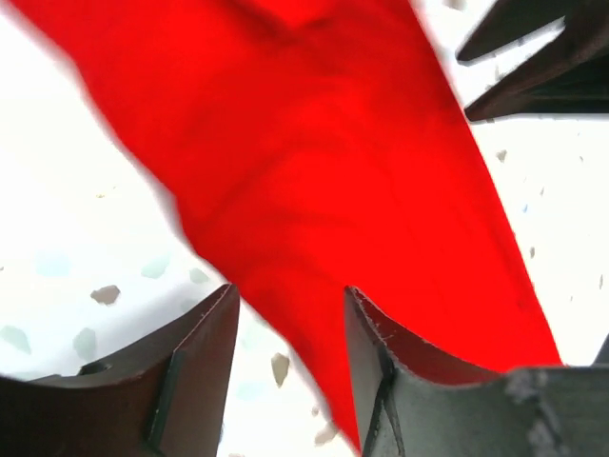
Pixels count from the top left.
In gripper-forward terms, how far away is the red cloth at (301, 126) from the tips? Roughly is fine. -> Estimated 4 inches.
